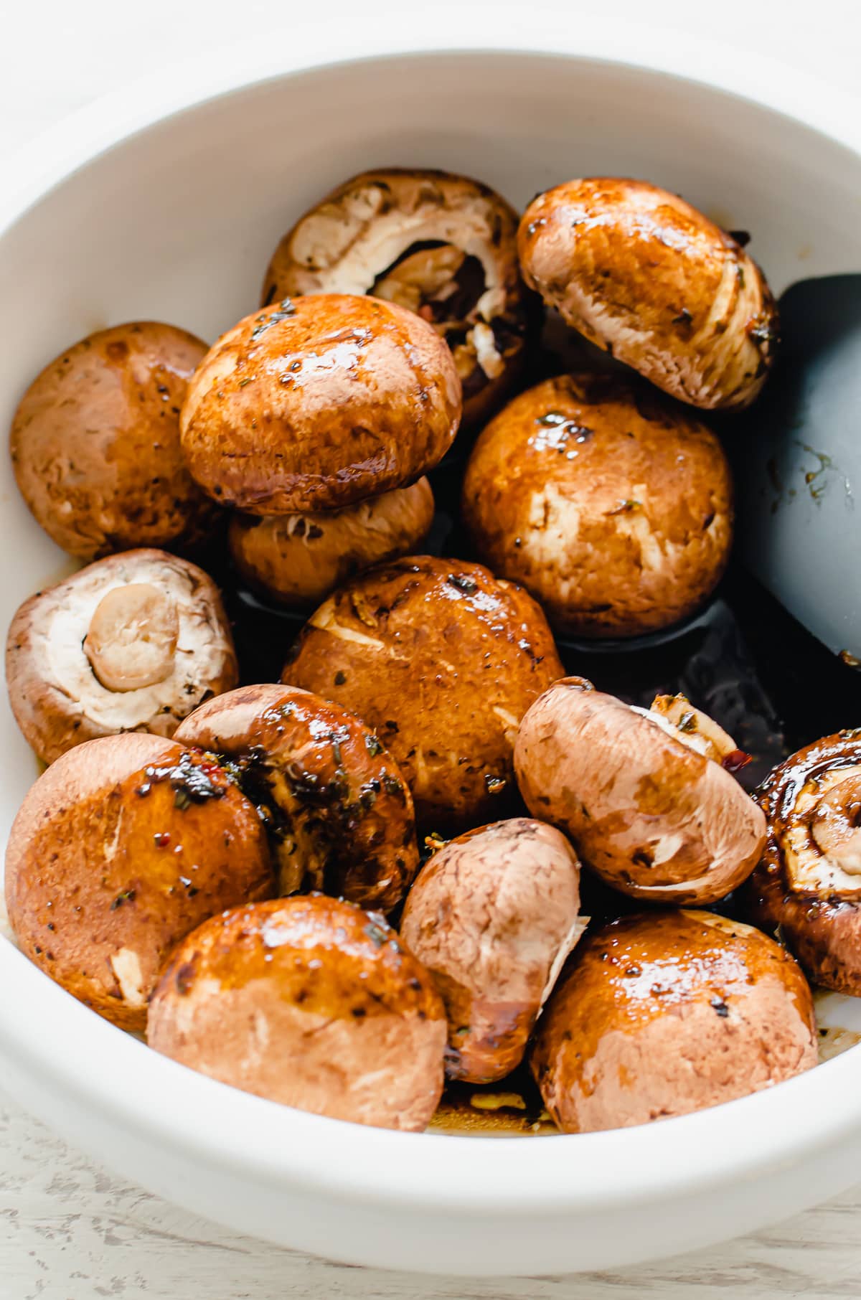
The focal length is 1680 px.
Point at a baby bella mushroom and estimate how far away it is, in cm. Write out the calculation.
Location: (638, 795)
Edge pixels: (527, 714), (748, 872)
Size in pixels = sqrt((748 - 527)^2 + (872 - 714)^2) = 272 px
Physical size ≈ 4.1 cm
Depth = focal length * physical size / size in pixels = 1680 * 4.1 / 272 = 25.3 cm
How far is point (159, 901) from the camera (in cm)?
25.1
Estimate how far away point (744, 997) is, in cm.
25.5
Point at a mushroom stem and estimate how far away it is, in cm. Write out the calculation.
Location: (133, 637)
Edge pixels: (118, 689), (148, 582)
Size in pixels = sqrt((148 - 118)^2 + (689 - 582)^2) = 111 px
Physical size ≈ 2.0 cm
Depth = focal length * physical size / size in pixels = 1680 * 2.0 / 111 = 30.3 cm
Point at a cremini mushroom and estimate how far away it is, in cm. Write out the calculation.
Location: (306, 1011)
Edge pixels: (166, 968), (441, 1056)
Size in pixels = sqrt((441 - 166)^2 + (1056 - 968)^2) = 289 px
Physical size ≈ 4.0 cm
Depth = focal length * physical size / size in pixels = 1680 * 4.0 / 289 = 23.3 cm
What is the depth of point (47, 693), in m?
0.294
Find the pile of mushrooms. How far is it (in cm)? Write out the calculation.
Location: (422, 676)
Edge pixels: (363, 176), (473, 1085)
Size in pixels = sqrt((473 - 363)^2 + (1085 - 176)^2) = 916 px
Physical size ≈ 15.3 cm
Depth = focal length * physical size / size in pixels = 1680 * 15.3 / 916 = 28.1 cm
